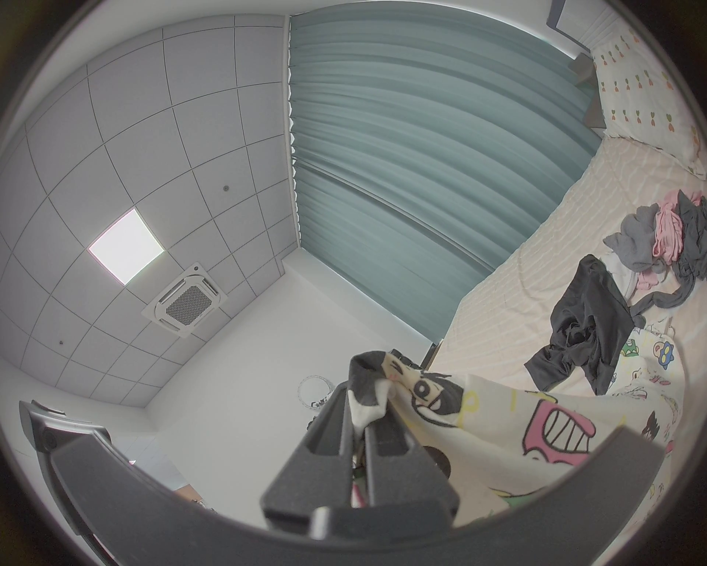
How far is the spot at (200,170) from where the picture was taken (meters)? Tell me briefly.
Looks like 1.32 meters.
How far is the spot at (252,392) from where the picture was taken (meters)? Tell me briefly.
Looks like 2.40 meters.
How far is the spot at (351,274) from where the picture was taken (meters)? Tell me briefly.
Looks like 2.99 meters.
